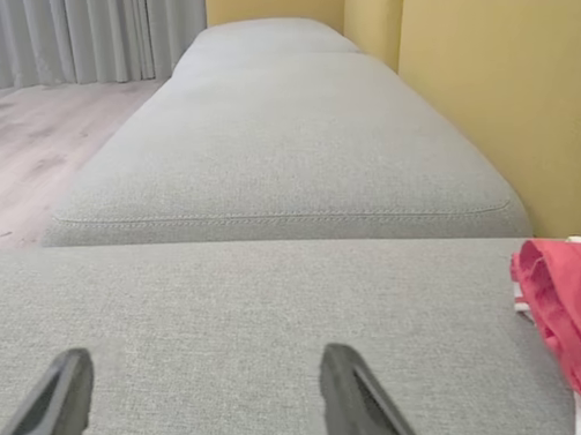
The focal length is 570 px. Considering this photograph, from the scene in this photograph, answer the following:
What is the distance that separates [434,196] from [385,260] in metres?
0.236

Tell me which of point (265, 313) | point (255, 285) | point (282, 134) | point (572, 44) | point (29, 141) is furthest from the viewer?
point (29, 141)

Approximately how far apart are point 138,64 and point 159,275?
140.25 inches

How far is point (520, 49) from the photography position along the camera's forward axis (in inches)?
31.53

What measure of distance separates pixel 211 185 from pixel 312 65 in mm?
740

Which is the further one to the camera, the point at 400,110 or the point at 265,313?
the point at 400,110

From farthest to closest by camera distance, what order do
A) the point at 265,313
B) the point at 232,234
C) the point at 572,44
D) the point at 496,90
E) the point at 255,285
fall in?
the point at 496,90
the point at 572,44
the point at 232,234
the point at 255,285
the point at 265,313

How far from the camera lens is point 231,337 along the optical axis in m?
0.302

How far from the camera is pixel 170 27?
3.614 metres

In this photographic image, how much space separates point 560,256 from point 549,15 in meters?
0.540

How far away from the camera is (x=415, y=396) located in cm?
26.3

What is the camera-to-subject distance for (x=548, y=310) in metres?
0.277

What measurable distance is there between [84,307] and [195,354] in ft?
0.294

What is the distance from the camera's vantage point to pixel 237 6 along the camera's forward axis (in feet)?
9.315

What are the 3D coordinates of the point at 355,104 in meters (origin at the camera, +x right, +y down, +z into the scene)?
(0.094, -0.169, 0.941)

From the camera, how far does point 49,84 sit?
3692 millimetres

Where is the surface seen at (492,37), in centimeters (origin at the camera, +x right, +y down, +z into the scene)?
(27.8, -24.8, 90.6)

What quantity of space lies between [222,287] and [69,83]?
12.187 ft

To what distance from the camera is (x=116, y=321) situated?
1.028ft

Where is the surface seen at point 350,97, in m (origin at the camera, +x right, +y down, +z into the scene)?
(0.090, -0.186, 0.976)

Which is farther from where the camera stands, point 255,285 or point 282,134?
point 282,134

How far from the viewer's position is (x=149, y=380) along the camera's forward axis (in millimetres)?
264
